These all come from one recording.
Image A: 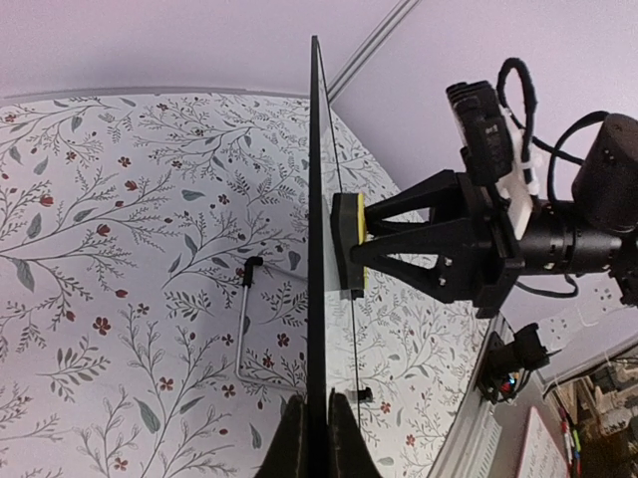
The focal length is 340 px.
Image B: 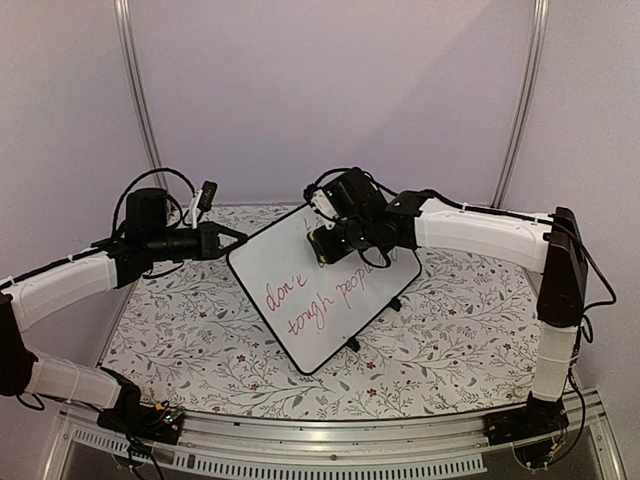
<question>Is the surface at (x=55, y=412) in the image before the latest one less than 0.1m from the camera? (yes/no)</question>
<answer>no</answer>
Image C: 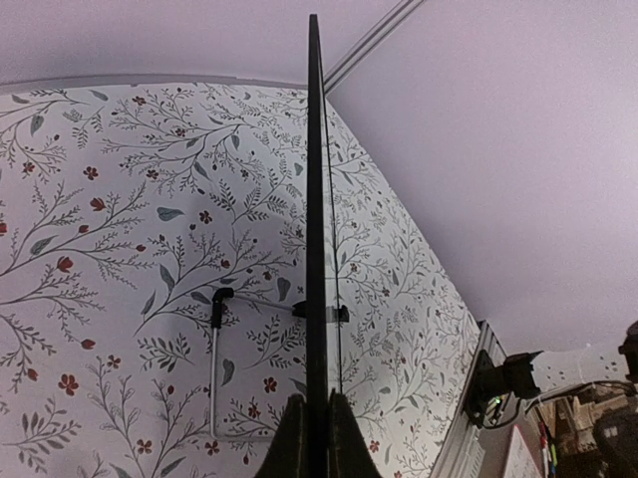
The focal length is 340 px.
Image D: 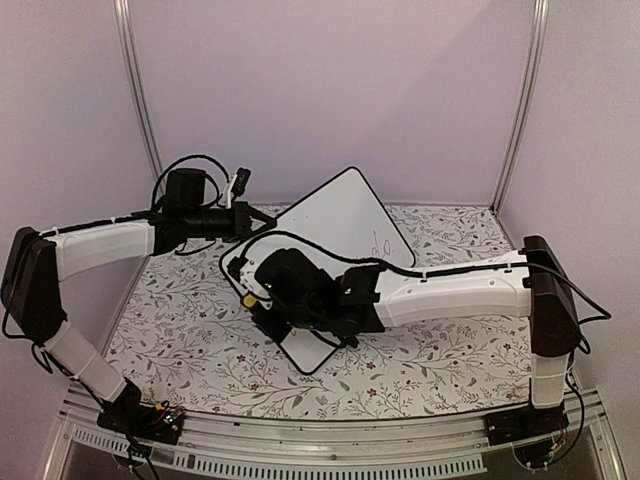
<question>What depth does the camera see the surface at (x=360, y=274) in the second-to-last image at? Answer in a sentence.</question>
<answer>That's 0.521m.</answer>
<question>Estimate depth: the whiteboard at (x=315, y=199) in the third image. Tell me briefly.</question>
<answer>0.122m, roughly.</answer>
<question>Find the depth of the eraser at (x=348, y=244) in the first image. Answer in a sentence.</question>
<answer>It's roughly 0.219m from the lens.</answer>
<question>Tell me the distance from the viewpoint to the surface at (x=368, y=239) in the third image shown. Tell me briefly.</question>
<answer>Maybe 0.586m.</answer>
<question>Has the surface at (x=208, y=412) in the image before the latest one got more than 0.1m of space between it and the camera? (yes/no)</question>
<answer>yes</answer>
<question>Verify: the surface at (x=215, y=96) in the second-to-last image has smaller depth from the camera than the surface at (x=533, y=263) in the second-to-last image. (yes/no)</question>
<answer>yes</answer>
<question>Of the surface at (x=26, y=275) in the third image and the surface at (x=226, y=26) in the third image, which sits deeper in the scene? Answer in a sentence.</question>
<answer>The farther one is the surface at (x=226, y=26) in the third image.</answer>
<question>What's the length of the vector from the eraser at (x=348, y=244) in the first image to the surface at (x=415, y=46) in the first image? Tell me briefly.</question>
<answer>Approximately 0.734m.</answer>
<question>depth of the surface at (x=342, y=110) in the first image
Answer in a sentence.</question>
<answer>Its depth is about 0.908m.</answer>
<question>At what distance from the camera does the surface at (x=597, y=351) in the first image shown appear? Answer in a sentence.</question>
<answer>The depth is 0.636m.</answer>
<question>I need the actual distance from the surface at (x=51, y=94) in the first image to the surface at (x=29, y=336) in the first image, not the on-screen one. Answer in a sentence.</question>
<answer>It's about 0.342m.</answer>
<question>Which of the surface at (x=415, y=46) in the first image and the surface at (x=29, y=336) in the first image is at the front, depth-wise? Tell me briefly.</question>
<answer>The surface at (x=29, y=336) in the first image, it seems.</answer>
